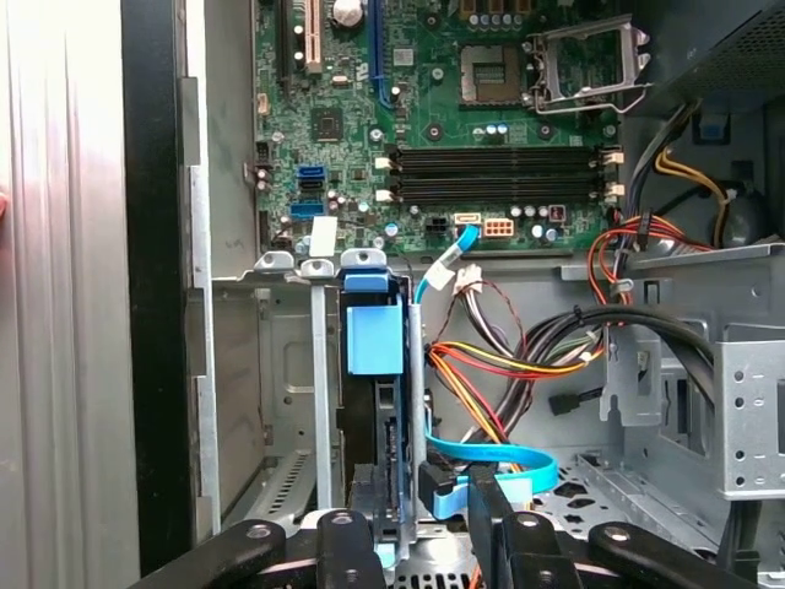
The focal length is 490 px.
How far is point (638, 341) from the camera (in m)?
0.29
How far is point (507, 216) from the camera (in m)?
0.32
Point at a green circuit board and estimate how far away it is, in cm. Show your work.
Pixel: (325, 117)
Opposite edges: (256, 127), (616, 127)
Apparent span = 616 − 256 = 360 px
Actual span ≈ 24.3 cm
Depth = focal length × actual span ÷ apparent span = 490 × 24.3 ÷ 360 = 33.1 cm
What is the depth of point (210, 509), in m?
0.18
